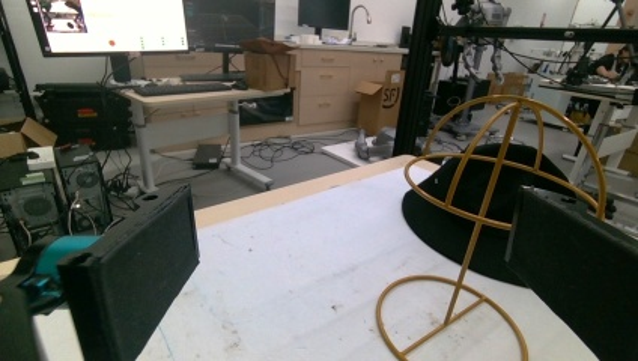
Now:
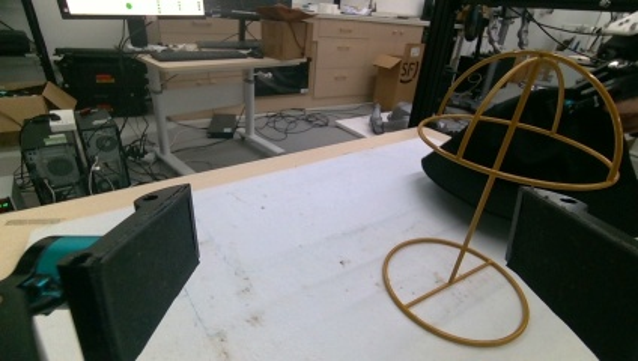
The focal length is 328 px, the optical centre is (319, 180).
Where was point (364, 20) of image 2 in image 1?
[345, 49]
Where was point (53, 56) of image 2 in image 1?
[33, 92]
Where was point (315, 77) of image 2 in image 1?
[299, 105]
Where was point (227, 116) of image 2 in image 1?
[213, 146]
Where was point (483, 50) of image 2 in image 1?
[460, 74]
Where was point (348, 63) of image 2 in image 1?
[331, 91]
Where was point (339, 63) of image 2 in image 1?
[322, 91]
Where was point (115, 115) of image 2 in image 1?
[96, 149]
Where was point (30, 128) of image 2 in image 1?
[7, 167]
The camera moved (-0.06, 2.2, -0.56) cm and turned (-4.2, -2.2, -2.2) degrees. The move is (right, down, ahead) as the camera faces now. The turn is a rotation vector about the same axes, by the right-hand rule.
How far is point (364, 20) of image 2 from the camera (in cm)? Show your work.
Match in image 1: (345, 49)
Lens distortion: small
With the camera's turn undone = (345, 49) rotated by (4.2, 2.2, 2.2) degrees = (364, 21)
Parallax in y = 21 - 20 = 1 px, too small to triangulate
Depth: about 304.0 cm
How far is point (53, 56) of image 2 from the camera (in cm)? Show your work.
Match in image 1: (33, 92)
Lens distortion: small
With the camera's turn undone = (33, 92) rotated by (4.2, 2.2, 2.2) degrees = (52, 58)
Parallax in y = 58 - 56 = 2 px, too small to triangulate
Depth: about 262.4 cm
